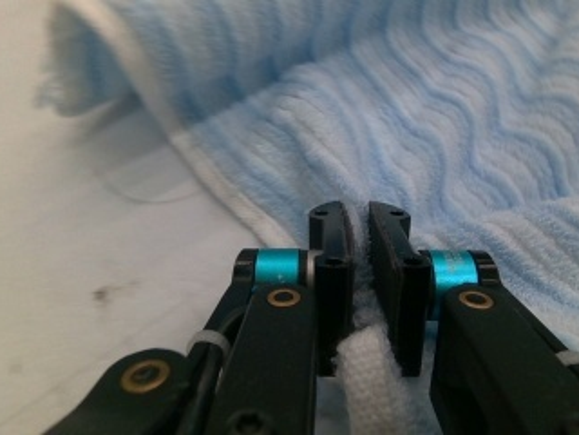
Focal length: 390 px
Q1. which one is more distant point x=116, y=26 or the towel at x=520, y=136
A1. I think the towel at x=520, y=136.

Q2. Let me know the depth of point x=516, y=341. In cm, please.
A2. About 5.8 cm.

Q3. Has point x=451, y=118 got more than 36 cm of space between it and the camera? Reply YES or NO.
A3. NO

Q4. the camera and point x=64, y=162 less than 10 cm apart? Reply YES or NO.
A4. NO

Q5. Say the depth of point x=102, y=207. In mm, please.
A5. 140 mm from the camera.

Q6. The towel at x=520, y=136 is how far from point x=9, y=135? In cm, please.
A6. They're about 19.9 cm apart.

